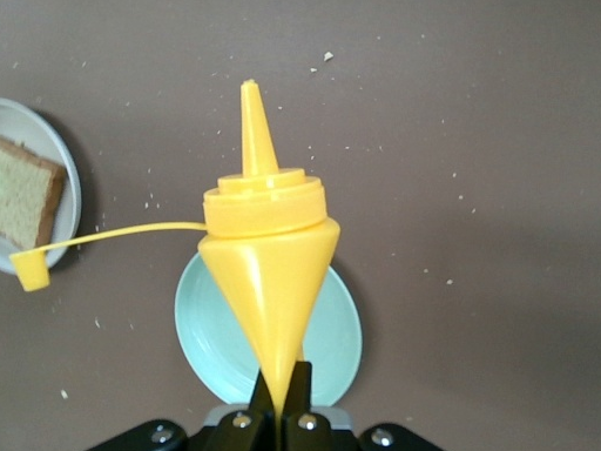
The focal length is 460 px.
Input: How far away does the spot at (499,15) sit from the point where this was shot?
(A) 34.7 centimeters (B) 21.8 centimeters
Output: A
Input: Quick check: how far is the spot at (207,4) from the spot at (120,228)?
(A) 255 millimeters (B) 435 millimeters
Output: A
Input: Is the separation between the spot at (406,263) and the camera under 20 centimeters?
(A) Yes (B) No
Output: B
